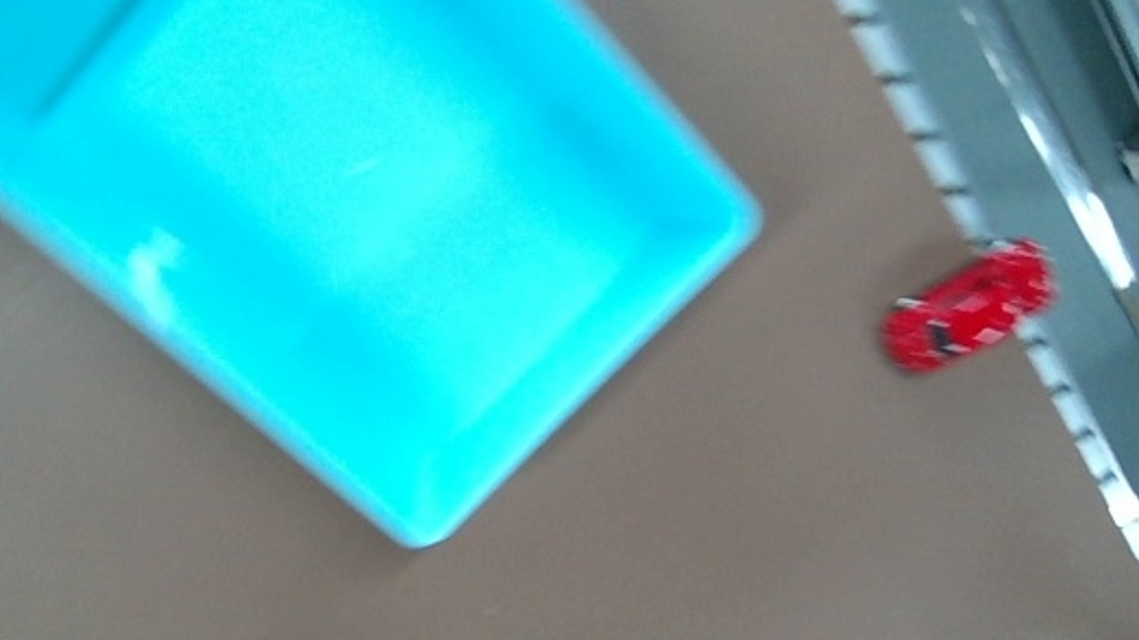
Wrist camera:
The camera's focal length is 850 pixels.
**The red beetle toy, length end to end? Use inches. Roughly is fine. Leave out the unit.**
4

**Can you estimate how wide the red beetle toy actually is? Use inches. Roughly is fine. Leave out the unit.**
2

